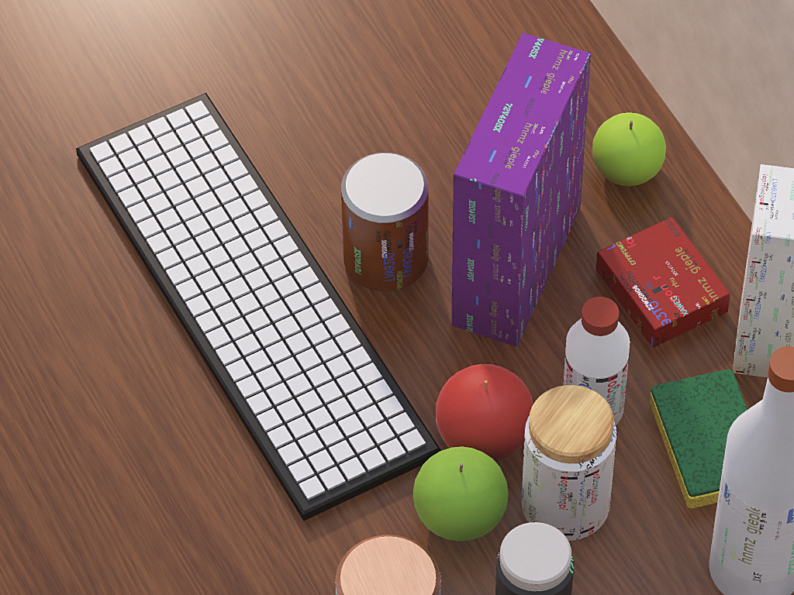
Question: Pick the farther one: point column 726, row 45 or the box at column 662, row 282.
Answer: Point column 726, row 45

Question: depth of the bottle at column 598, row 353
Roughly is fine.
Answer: Approximately 2.6 m

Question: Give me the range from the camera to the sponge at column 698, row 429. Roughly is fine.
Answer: Approximately 2.7 m

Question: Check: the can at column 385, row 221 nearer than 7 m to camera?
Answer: Yep

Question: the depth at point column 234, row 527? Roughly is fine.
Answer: Approximately 2.7 m

